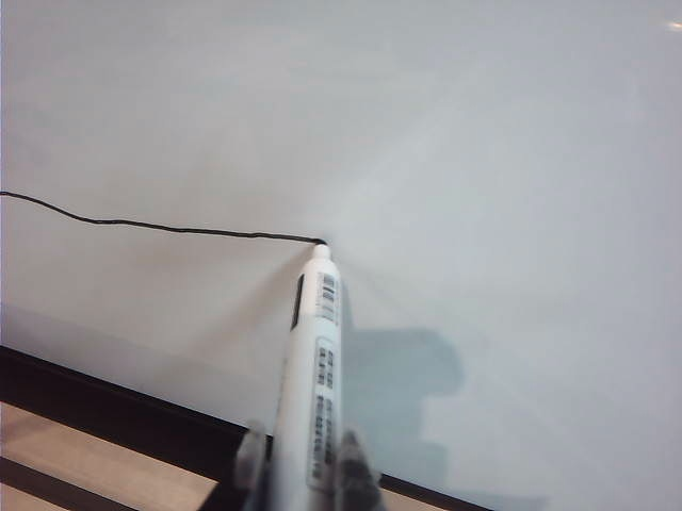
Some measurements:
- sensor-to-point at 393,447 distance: 27.7 centimetres
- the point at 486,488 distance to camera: 26.9 centimetres
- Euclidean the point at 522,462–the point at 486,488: 3.4 centimetres
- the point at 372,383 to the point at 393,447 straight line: 5.1 centimetres
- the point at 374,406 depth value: 26.1 centimetres
